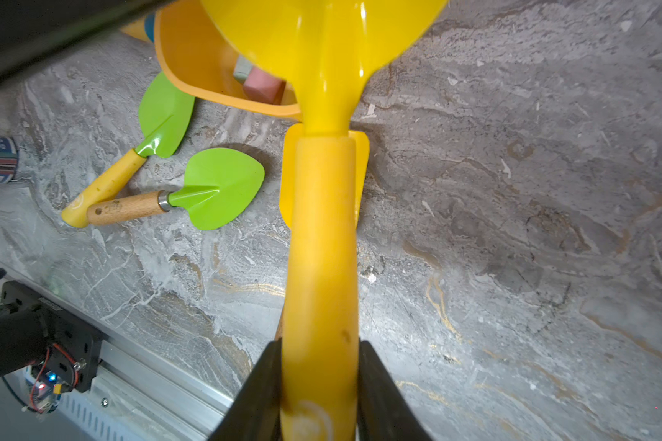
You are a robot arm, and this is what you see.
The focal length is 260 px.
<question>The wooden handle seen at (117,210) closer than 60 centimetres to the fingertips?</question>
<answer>yes</answer>
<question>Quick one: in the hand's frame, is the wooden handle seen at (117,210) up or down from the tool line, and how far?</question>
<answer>down 2.8 centimetres</answer>
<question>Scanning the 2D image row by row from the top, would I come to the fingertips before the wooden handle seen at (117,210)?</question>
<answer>no</answer>
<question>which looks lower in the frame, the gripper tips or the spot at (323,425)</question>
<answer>the spot at (323,425)</answer>
